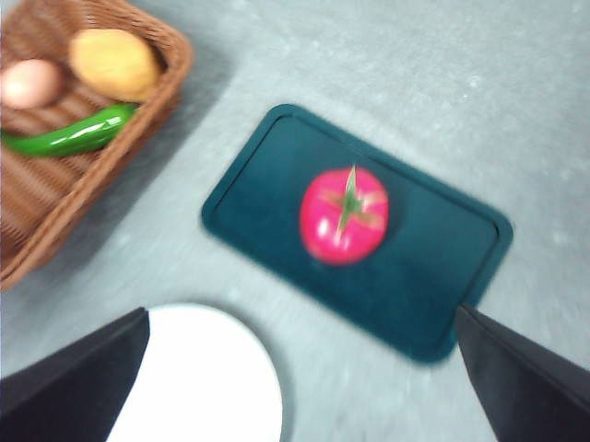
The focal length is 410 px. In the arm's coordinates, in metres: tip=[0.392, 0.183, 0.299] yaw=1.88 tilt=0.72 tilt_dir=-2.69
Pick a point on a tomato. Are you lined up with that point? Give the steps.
Tomato: at (343, 215)
Spot straight below the gripper: (334, 351)
Error right in the picture ≈ 0.011 m
Error up in the picture ≈ 0.101 m
Picture right, in the arm's axes = (cos(yaw), sin(yaw)) = (cos(1.88), sin(1.88)) = (-0.304, 0.953)
Picture up, in the arm's axes = (-sin(yaw), cos(yaw)) = (-0.953, -0.304)
Move = error right * picture right + error up * picture up = 0.011 * (-0.304, 0.953) + 0.101 * (-0.953, -0.304) = (-0.100, -0.020) m
Target = tip + move = (0.392, 0.183) + (-0.100, -0.020) = (0.292, 0.163) m
Length of the move = sqrt((-0.100)^2 + (-0.020)^2) = 0.102 m
Lined up (within 0.02 m)? 0.102 >= 0.02, so no
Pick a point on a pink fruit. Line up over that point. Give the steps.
Pink fruit: at (29, 83)
Spot straight below the gripper: (334, 351)
Error right in the picture ≈ -0.285 m
Error up in the picture ≈ 0.240 m
Picture right, in the arm's axes = (cos(yaw), sin(yaw)) = (cos(1.88), sin(1.88)) = (-0.304, 0.953)
Picture up, in the arm's axes = (-sin(yaw), cos(yaw)) = (-0.953, -0.304)
Move = error right * picture right + error up * picture up = -0.285 * (-0.304, 0.953) + 0.240 * (-0.953, -0.304) = (-0.142, -0.345) m
Target = tip + move = (0.392, 0.183) + (-0.142, -0.345) = (0.250, -0.162) m
Length of the move = sqrt((-0.142)^2 + (-0.345)^2) = 0.373 m
Lined up already (within 0.02 m)? 0.373 >= 0.02, so no
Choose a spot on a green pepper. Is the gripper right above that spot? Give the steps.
Green pepper: at (69, 137)
Spot straight below the gripper: (334, 351)
Error right in the picture ≈ -0.242 m
Error up in the picture ≈ 0.186 m
Picture right, in the arm's axes = (cos(yaw), sin(yaw)) = (cos(1.88), sin(1.88)) = (-0.304, 0.953)
Picture up, in the arm's axes = (-sin(yaw), cos(yaw)) = (-0.953, -0.304)
Move = error right * picture right + error up * picture up = -0.242 * (-0.304, 0.953) + 0.186 * (-0.953, -0.304) = (-0.104, -0.287) m
Target = tip + move = (0.392, 0.183) + (-0.104, -0.287) = (0.288, -0.104) m
Length of the move = sqrt((-0.104)^2 + (-0.287)^2) = 0.305 m
Lined up (within 0.02 m)? 0.305 >= 0.02, so no
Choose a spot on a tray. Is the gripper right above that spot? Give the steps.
Tray: at (442, 277)
Spot straight below the gripper: (334, 351)
Error right in the picture ≈ 0.099 m
Error up in the picture ≈ 0.065 m
Picture right, in the arm's axes = (cos(yaw), sin(yaw)) = (cos(1.88), sin(1.88)) = (-0.304, 0.953)
Picture up, in the arm's axes = (-sin(yaw), cos(yaw)) = (-0.953, -0.304)
Move = error right * picture right + error up * picture up = 0.099 * (-0.304, 0.953) + 0.065 * (-0.953, -0.304) = (-0.092, 0.075) m
Target = tip + move = (0.392, 0.183) + (-0.092, 0.075) = (0.300, 0.258) m
Length of the move = sqrt((-0.092)^2 + 0.075^2) = 0.119 m
Lined up (within 0.02 m)? 0.119 >= 0.02, so no
